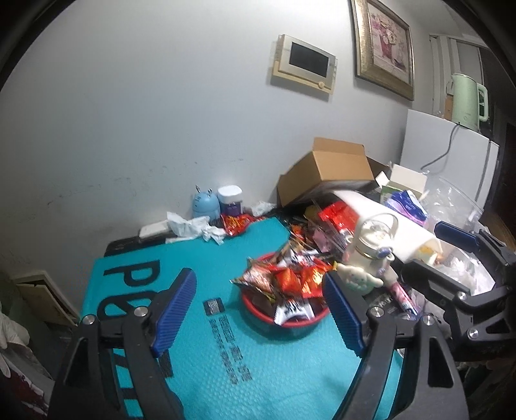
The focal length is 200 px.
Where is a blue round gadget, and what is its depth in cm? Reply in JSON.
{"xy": [205, 204], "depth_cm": 54.9}
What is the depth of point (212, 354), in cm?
27.4
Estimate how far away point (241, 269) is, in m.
0.451
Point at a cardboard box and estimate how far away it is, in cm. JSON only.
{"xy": [335, 163], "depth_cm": 49.7}
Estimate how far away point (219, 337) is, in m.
0.306
